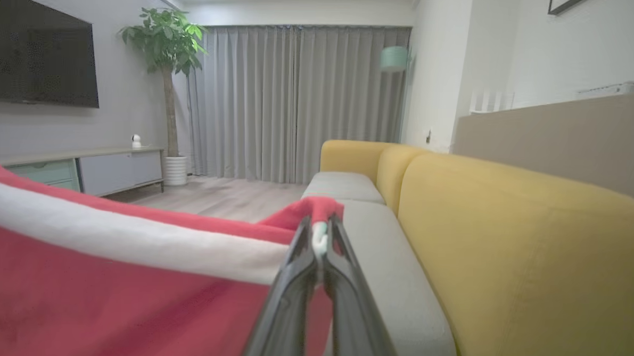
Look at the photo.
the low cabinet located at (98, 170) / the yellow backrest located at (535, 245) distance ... 2.7m
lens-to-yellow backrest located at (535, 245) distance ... 0.5m
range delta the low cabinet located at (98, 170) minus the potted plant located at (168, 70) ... -1.1m
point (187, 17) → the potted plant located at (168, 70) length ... 1.0m
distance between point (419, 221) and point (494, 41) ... 1.2m
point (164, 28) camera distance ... 2.8m
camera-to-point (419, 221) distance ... 1.1m
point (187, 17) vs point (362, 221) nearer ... point (362, 221)
